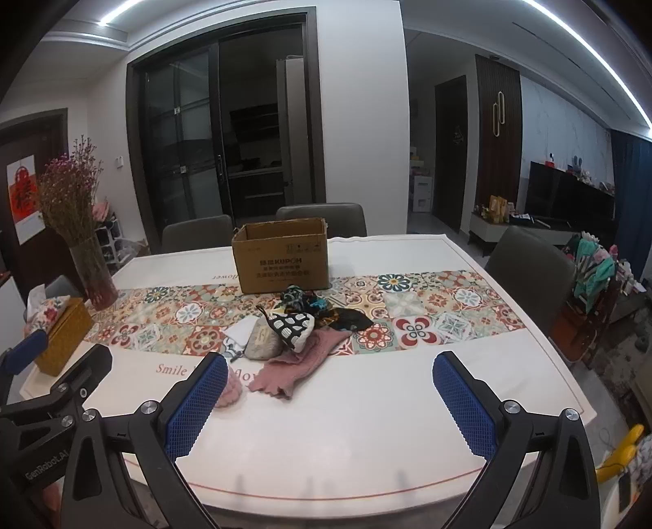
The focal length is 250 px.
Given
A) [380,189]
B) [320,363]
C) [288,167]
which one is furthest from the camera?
[288,167]

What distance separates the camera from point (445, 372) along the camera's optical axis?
0.097 m

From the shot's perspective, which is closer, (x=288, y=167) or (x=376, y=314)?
(x=376, y=314)

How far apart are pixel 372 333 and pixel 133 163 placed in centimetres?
221.2

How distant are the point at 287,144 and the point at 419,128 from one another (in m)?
2.813

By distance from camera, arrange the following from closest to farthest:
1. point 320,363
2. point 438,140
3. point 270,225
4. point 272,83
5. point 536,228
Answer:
point 320,363 → point 270,225 → point 536,228 → point 272,83 → point 438,140

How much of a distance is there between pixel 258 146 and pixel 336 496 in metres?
4.127

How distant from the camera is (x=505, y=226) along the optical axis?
215.8 cm

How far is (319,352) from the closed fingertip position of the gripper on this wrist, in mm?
336

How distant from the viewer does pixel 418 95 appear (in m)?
3.082

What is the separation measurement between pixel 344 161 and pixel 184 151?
125.5 cm

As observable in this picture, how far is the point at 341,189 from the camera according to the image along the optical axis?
5.491ft

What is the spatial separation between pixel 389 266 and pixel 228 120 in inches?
147.68

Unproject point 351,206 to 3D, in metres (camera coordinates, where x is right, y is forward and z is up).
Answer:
(0.091, 1.013, 0.308)

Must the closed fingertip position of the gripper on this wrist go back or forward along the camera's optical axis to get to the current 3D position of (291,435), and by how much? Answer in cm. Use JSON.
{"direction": "forward", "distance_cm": 19.4}

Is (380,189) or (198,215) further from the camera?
(198,215)

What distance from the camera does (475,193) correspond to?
7.967 feet

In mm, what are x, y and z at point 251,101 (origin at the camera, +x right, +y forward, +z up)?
(-1166, 2912, 2659)

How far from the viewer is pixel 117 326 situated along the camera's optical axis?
1.751 ft

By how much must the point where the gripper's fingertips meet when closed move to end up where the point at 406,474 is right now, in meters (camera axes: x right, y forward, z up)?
(0.103, 0.127, -0.229)

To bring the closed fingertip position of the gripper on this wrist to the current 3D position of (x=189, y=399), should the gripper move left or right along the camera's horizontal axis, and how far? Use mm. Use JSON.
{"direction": "left", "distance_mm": 52}

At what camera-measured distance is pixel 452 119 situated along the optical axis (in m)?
2.595

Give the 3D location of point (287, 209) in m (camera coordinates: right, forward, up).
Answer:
(-0.177, 1.019, 0.300)

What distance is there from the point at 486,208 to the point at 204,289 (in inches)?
110.28

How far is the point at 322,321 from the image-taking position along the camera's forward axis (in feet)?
1.710

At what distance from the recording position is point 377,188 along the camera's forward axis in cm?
167.0

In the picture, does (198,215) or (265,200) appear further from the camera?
(265,200)
